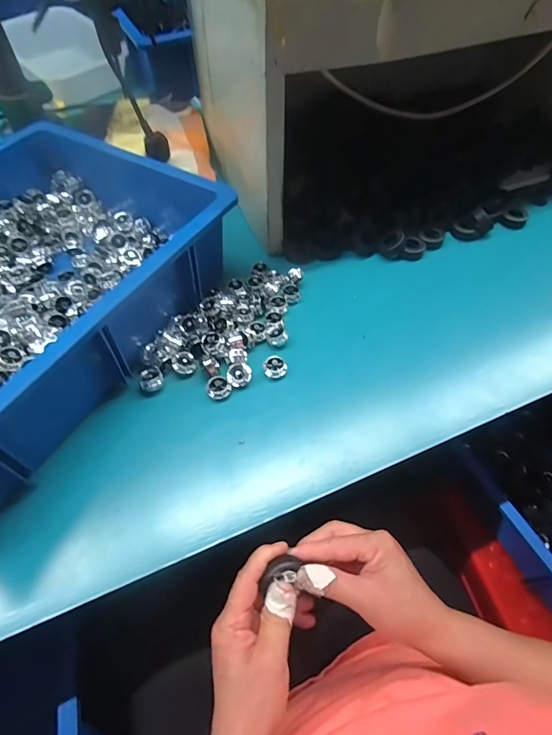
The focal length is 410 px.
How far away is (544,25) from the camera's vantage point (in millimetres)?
459

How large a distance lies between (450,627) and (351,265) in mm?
414

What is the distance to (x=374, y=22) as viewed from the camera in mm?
388

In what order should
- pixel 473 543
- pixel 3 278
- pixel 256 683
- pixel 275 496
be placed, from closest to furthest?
1. pixel 256 683
2. pixel 275 496
3. pixel 3 278
4. pixel 473 543

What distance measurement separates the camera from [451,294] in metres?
0.54

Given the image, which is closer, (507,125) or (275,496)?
(275,496)

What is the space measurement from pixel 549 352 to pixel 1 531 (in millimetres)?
603

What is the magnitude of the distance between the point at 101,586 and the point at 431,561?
384mm

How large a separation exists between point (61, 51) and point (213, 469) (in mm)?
867

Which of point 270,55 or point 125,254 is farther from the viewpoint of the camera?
point 125,254

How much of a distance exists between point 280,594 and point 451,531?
43.1 centimetres

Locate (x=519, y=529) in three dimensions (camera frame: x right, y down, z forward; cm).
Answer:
(32.3, 21.5, 54.1)

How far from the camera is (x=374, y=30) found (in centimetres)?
39.1

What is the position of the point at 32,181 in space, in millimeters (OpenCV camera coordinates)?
(-335, -256, 560)

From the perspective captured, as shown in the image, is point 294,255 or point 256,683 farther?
point 294,255

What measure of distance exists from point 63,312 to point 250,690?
0.39 metres

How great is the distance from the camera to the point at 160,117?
0.67 meters

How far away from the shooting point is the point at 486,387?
44.8 cm

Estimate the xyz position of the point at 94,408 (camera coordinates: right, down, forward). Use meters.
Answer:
(-0.190, 0.043, 0.425)

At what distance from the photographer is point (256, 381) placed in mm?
440

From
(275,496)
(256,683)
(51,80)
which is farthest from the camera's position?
(51,80)

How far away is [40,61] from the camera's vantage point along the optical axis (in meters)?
0.76

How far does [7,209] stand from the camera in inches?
20.22
